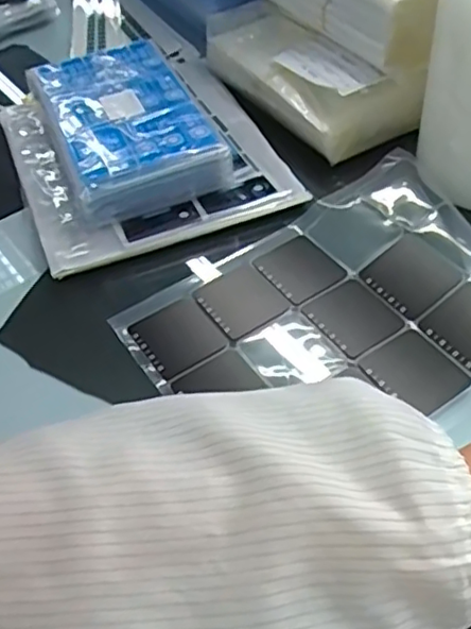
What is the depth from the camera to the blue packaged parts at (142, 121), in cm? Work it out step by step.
Edge pixels: (106, 49), (160, 211)
True span parallel to the image plane ≈ 14.5 cm
Span in pixels = √((160 − 106)² + (211 − 49)²) = 171 px
Focal length ≈ 660 px
Depth = focal length × true span / span in pixels = 660 × 14.5 / 171 = 56.0 cm
